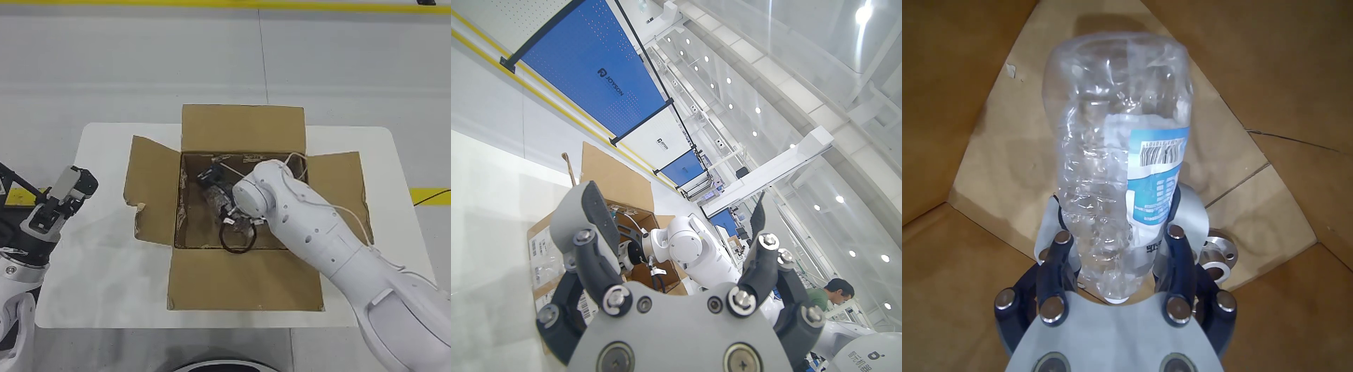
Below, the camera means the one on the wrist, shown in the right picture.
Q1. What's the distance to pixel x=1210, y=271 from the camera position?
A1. 153 mm

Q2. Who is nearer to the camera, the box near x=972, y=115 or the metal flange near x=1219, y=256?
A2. the box

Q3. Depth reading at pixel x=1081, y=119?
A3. 70 mm

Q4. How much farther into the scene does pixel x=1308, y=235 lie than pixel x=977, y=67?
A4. 68 mm

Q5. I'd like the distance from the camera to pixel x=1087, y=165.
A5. 78 mm

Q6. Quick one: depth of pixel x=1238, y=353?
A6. 152 mm

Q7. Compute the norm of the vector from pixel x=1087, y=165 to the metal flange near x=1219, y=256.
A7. 142 mm

